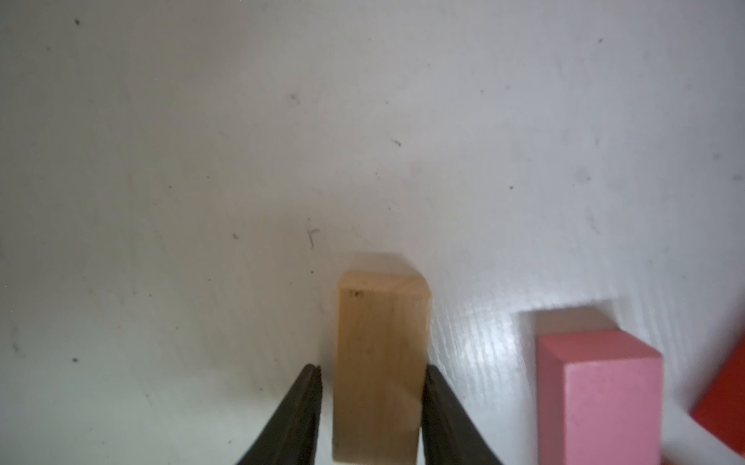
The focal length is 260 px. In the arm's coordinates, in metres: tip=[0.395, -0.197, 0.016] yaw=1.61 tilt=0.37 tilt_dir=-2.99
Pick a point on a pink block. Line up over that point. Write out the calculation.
Pink block: at (600, 394)
Going straight down, the gripper lands at: (371, 378)
Gap right in the picture ≈ 0.070 m
Gap up in the picture ≈ 0.005 m (measured parallel to the ground, though from here the point appears below the landing spot)
Picture right, in the arm's axes = (cos(yaw), sin(yaw)) = (cos(1.61), sin(1.61)) = (-0.039, 0.999)
Picture up, in the arm's axes = (-sin(yaw), cos(yaw)) = (-0.999, -0.039)
Move = gap right × picture right + gap up × picture up = 0.070 × (-0.039, 0.999) + 0.005 × (-0.999, -0.039) = (-0.008, 0.070) m
New position = tip + move = (0.395, -0.197) + (-0.008, 0.070) = (0.387, -0.127) m
Length of the move = √((-0.008)² + 0.070²) = 0.070 m
Already lined up (within 0.02 m)? 0.070 ≥ 0.02, so no
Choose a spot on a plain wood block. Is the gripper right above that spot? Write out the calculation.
Plain wood block: at (380, 342)
Going straight down, the gripper lands at: (371, 378)
Gap right in the picture ≈ 0.003 m
Gap up in the picture ≈ 0.022 m
Picture right, in the arm's axes = (cos(yaw), sin(yaw)) = (cos(1.61), sin(1.61)) = (-0.039, 0.999)
Picture up, in the arm's axes = (-sin(yaw), cos(yaw)) = (-0.999, -0.039)
Move = gap right × picture right + gap up × picture up = 0.003 × (-0.039, 0.999) + 0.022 × (-0.999, -0.039) = (-0.022, 0.002) m
New position = tip + move = (0.395, -0.197) + (-0.022, 0.002) = (0.373, -0.195) m
Length of the move = √((-0.022)² + 0.002²) = 0.022 m
Lined up (within 0.02 m)? 0.022 ≥ 0.02, so no
